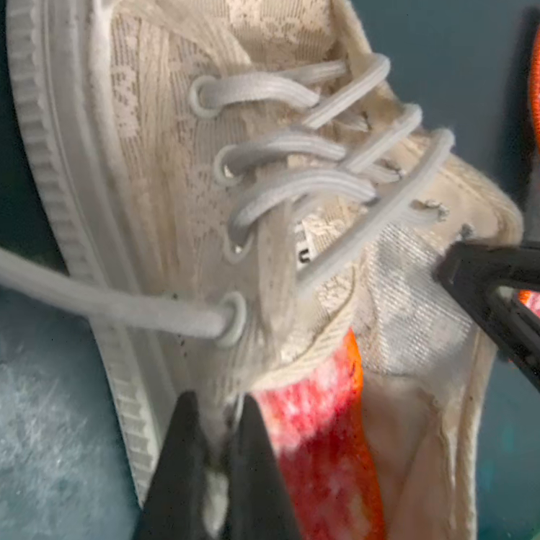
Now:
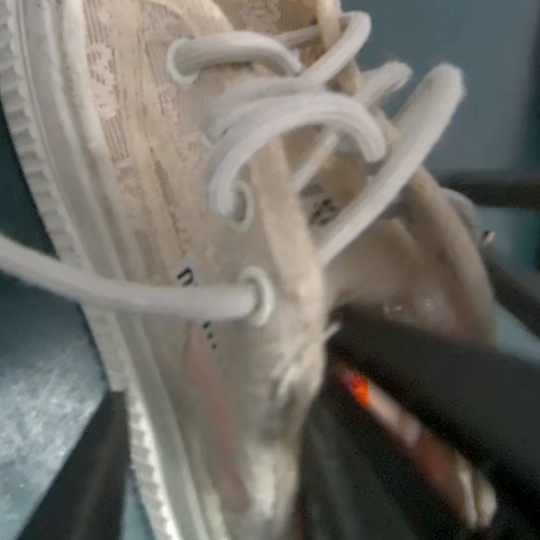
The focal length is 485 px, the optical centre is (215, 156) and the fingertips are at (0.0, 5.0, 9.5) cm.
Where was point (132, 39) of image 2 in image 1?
[157, 66]
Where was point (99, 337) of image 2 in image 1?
[103, 346]
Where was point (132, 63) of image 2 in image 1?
[155, 88]
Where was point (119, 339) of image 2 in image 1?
[128, 348]
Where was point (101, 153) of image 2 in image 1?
[119, 172]
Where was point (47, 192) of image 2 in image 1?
[61, 202]
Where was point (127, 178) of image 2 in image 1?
[142, 197]
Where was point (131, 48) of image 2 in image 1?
[155, 75]
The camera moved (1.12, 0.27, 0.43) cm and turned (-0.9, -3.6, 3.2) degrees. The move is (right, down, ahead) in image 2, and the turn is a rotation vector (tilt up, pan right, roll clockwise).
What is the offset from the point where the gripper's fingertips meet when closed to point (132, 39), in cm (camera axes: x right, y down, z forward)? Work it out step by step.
Same point in image 1: (157, 66)
Lens distortion: small
Corrected for the turn = (157, 66) rotated by (0.9, 3.6, -3.2) degrees = (182, 61)
Parallax in x = 182 − 132 = 50 px
Pixels from centre = 182 − 215 = -33 px
Depth = (focal length × move right − pixels from centre × move ahead) / parallax = (485 × 1.12 − (-33) × 0.43) / 50 = (543.2 − (-14.19)) / 50 = 557.39 / 50 = 11.1 cm
Right of the camera ≈ -1.9 cm
Down from the camera ≈ -2.5 cm
From the fingertips = (right, down, depth) − fingertips = (-1.9, -2.5, 11.1) − (0.0, 5.0, 9.5) = (-1.9, -7.5, 1.6) cm
Between the fingers? no
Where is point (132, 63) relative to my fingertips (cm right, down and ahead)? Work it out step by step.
Same point in image 1: (155, 88)
Lens distortion: small
Corrected for the turn = (155, 88) rotated by (0.9, 3.6, -3.2) degrees = (182, 83)
Parallax in x = 182 − 132 = 50 px
Pixels from centre = 182 − 215 = -33 px
Depth = (focal length × move right − pixels from centre × move ahead) / parallax = (485 × 1.12 − (-33) × 0.43) / 50 = (543.2 − (-14.19)) / 50 = 557.39 / 50 = 11.1 cm
Right of the camera = (x − centre x) × depth / focal length = (132 − 215) × 11.1 / 485 = -1.9 cm
Down from the camera = (y − centre y) × depth / focal length = (63 − 156) × 11.1 / 485 = -2.1 cm
From the fingertips = (right, down, depth) − fingertips = (-1.9, -2.1, 11.1) − (0.0, 5.0, 9.5) = (-1.9, -7.1, 1.6) cm
Between the fingers? no
